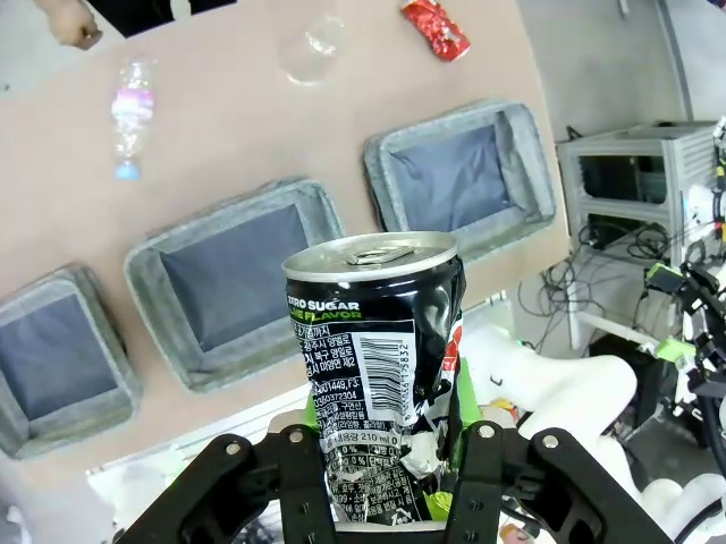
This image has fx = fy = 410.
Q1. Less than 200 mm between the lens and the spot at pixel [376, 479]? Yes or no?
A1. yes

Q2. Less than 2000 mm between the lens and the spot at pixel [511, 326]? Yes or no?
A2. yes

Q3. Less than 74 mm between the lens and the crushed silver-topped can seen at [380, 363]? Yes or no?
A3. no

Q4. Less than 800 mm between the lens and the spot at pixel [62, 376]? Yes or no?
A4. yes

